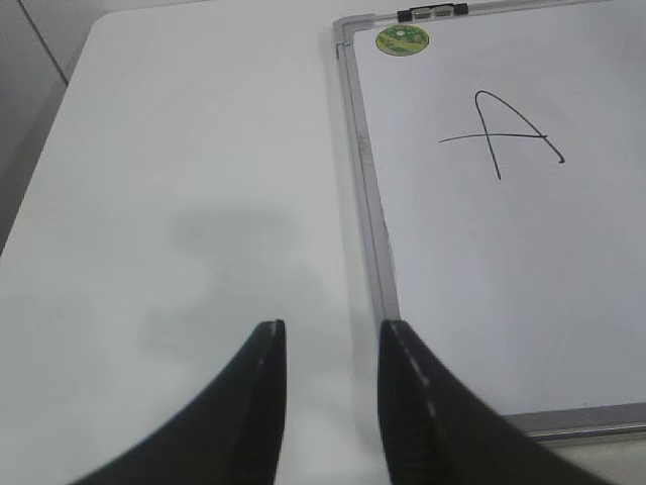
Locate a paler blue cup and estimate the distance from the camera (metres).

This photo doesn't show any paler blue cup.

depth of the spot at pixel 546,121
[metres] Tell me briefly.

The spot at pixel 546,121 has a depth from the camera of 0.412 m.

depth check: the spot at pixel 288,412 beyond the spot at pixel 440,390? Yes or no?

Yes

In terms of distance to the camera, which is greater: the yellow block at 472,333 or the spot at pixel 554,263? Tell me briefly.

I don't see the yellow block anywhere in the frame.

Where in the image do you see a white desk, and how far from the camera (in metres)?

172,203, 0.392 m

